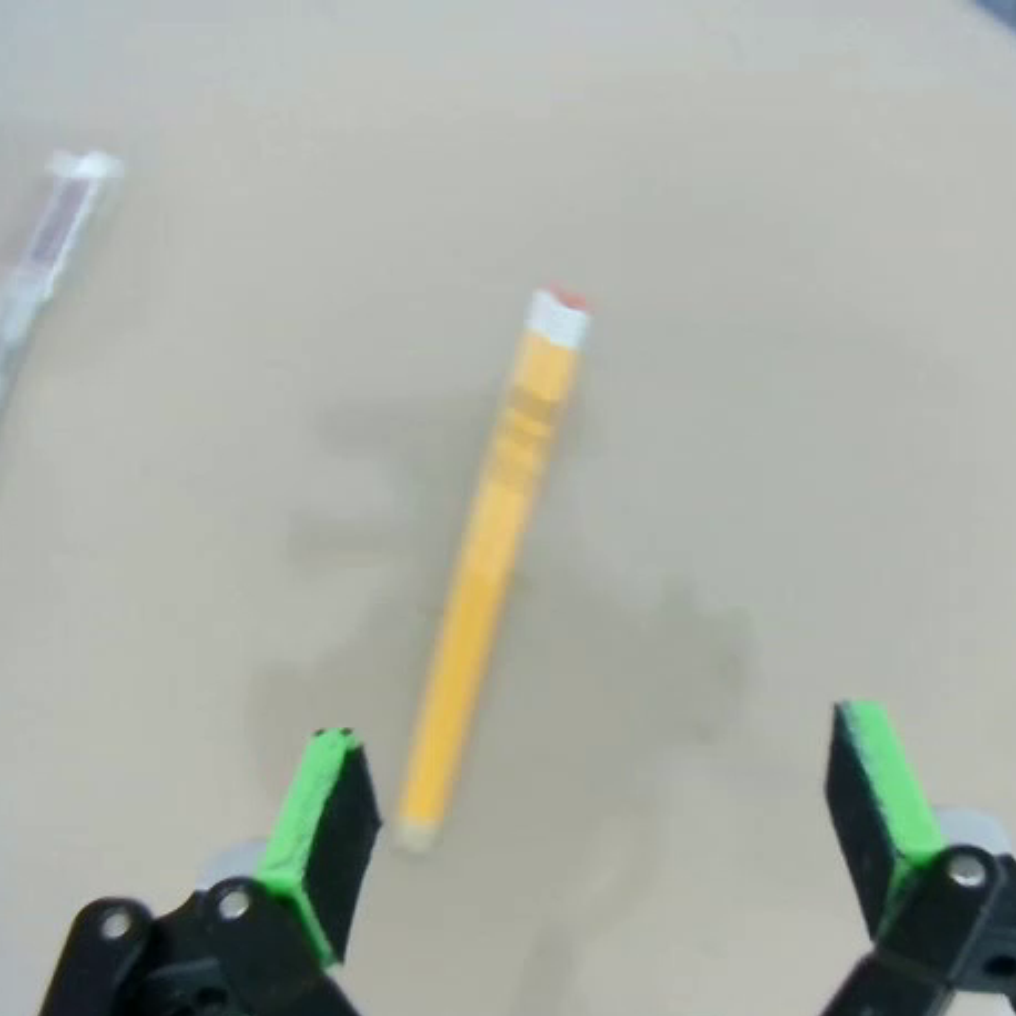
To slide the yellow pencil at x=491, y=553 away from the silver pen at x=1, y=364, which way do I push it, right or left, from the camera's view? right
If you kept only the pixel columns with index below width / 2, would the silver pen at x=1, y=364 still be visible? yes
